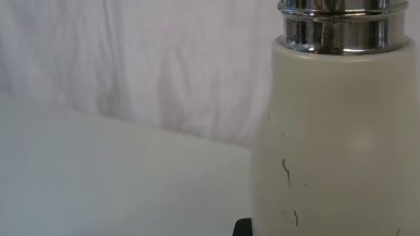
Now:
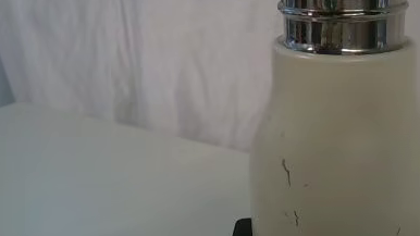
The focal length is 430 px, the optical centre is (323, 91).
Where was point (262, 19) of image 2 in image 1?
[243, 14]
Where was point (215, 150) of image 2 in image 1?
[198, 141]
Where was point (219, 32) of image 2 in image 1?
[200, 25]
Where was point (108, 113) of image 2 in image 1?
[90, 104]
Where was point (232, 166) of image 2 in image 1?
[214, 157]
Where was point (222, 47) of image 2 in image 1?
[204, 40]
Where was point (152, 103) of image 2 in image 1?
[135, 95]
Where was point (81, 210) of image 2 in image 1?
[68, 201]
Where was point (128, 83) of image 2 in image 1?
[111, 74]
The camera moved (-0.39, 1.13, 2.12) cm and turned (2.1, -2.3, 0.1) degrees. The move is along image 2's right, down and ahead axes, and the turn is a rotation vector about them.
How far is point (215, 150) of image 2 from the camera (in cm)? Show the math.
Same point in image 1: (198, 141)
Lens distortion: small
Corrected for the turn = (198, 141) rotated by (-2.1, 2.3, -0.1) degrees = (216, 157)
Parallax in y = 157 − 150 = 7 px, too small to triangulate
Depth ≈ 53.8 cm
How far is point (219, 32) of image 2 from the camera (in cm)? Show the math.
Same point in image 1: (200, 25)
Lens distortion: small
Corrected for the turn = (200, 25) rotated by (-2.1, 2.3, -0.1) degrees = (219, 42)
Parallax in y = 42 − 32 = 10 px
Pixels from centre = 42 − 91 = -49 px
Depth = (focal length × move down − pixels from centre × move ahead) / parallax = (430 × 1.13 − (-49) × 2.12) / 10 = (485.9 − (-103.88)) / 10 = 589.78 / 10 = 59.0 cm
